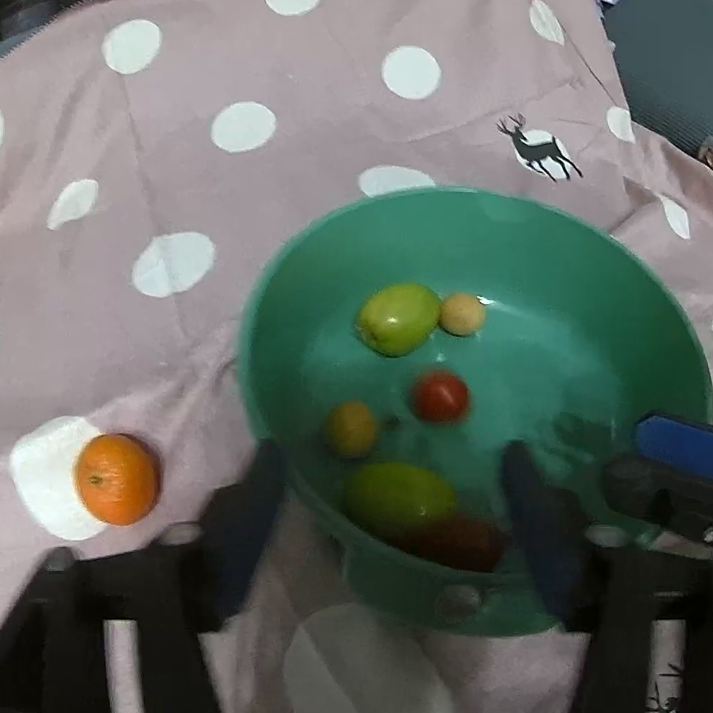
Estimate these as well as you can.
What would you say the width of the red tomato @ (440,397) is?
It measures about 1.2 in.
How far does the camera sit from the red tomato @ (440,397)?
8.6 in.
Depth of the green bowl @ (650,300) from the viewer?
The green bowl @ (650,300) sits about 8.1 in away.
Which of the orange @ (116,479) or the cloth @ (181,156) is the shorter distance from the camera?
The orange sits closer.
